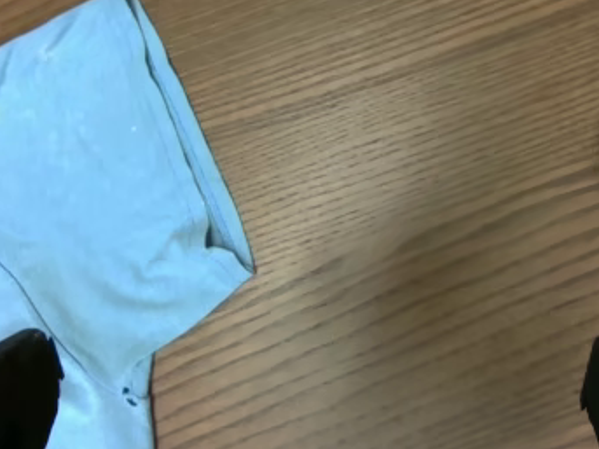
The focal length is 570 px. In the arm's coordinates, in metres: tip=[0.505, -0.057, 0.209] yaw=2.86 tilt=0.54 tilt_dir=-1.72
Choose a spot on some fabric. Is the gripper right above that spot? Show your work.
Fabric: at (18, 208)
Going straight down, the gripper lands at: (355, 258)
Gap right in the picture ≈ -0.196 m
Gap up in the picture ≈ 0.027 m
Picture right, in the arm's axes = (cos(yaw), sin(yaw)) = (cos(2.86), sin(2.86)) = (-0.961, 0.278)
Picture up, in the arm's axes = (-sin(yaw), cos(yaw)) = (-0.278, -0.961)
Move = gap right × picture right + gap up × picture up = -0.196 × (-0.961, 0.278) + 0.027 × (-0.278, -0.961) = (0.181, -0.080) m
New position = tip + move = (0.505, -0.057) + (0.181, -0.080) = (0.686, -0.137) m
Length of the move = √(0.181² + (-0.080)²) = 0.198 m
Lined up (within 0.02 m)? 0.198 ≥ 0.02, so no
